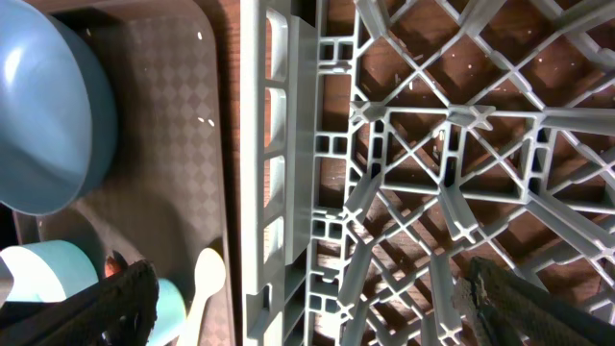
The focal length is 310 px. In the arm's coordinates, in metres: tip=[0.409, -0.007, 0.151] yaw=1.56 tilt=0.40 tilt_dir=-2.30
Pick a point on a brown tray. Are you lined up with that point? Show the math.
Brown tray: pixel (152, 216)
Spot straight below the gripper: (355, 204)
Offset right in the image ≈ -0.220 m
Offset up in the image ≈ -0.052 m
Image right, in the arm's axes = (cos(yaw), sin(yaw)) = (cos(1.56), sin(1.56)) = (0.011, 1.000)
Image up, in the arm's axes = (-sin(yaw), cos(yaw)) = (-1.000, 0.011)
Move = offset right · image right + offset up · image up = -0.220 · (0.011, 1.000) + (-0.052) · (-1.000, 0.011) = (0.050, -0.221) m
New position = tip + move = (0.409, -0.007) + (0.050, -0.221) = (0.459, -0.228) m
Length of the move = √(0.050² + (-0.221)²) = 0.227 m
Lined up (within 0.02 m)? 0.227 ≥ 0.02, so no
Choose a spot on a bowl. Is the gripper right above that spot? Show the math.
Bowl: pixel (59, 116)
Spot straight below the gripper: (355, 204)
Offset right in the image ≈ -0.333 m
Offset up in the image ≈ 0.050 m
Image right, in the arm's axes = (cos(yaw), sin(yaw)) = (cos(1.56), sin(1.56)) = (0.011, 1.000)
Image up, in the arm's axes = (-sin(yaw), cos(yaw)) = (-1.000, 0.011)
Move = offset right · image right + offset up · image up = -0.333 · (0.011, 1.000) + 0.050 · (-1.000, 0.011) = (-0.054, -0.332) m
New position = tip + move = (0.409, -0.007) + (-0.054, -0.332) = (0.355, -0.339) m
Length of the move = √((-0.054)² + (-0.332)²) = 0.336 m
Lined up (within 0.02 m)? 0.336 ≥ 0.02, so no
